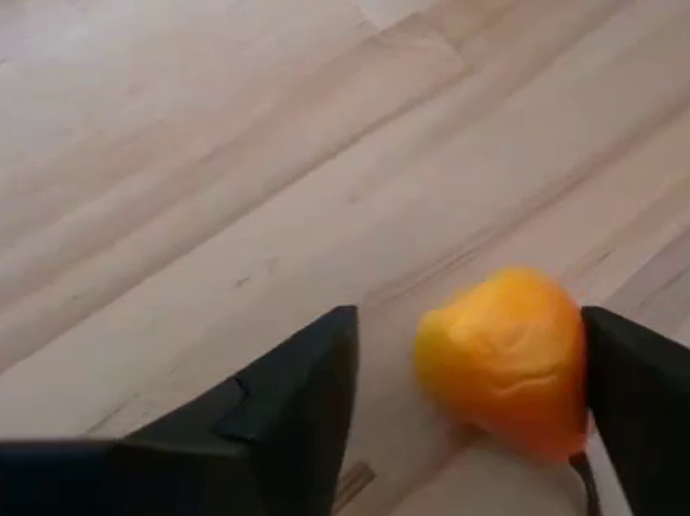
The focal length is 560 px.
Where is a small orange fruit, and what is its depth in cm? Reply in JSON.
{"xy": [506, 360], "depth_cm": 9.2}
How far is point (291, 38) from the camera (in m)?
0.146
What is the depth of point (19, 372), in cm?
10.8
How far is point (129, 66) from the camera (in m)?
0.139
